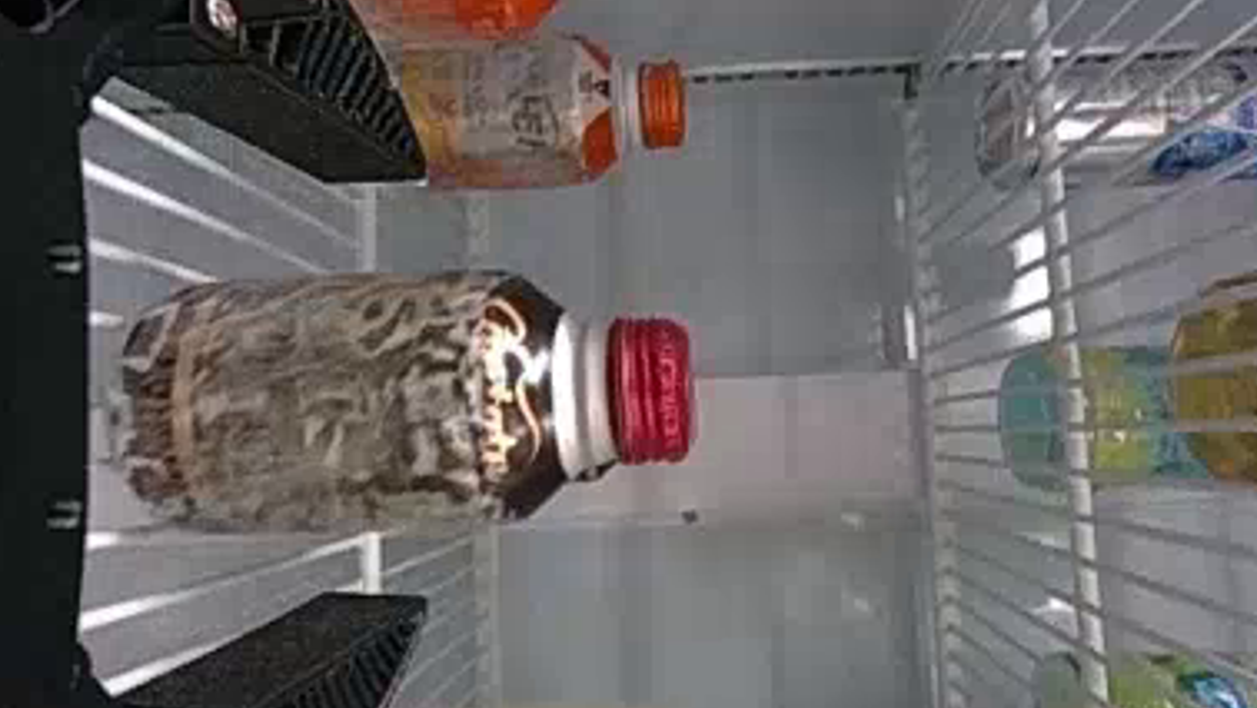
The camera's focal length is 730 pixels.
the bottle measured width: 60 mm
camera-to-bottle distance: 160 mm
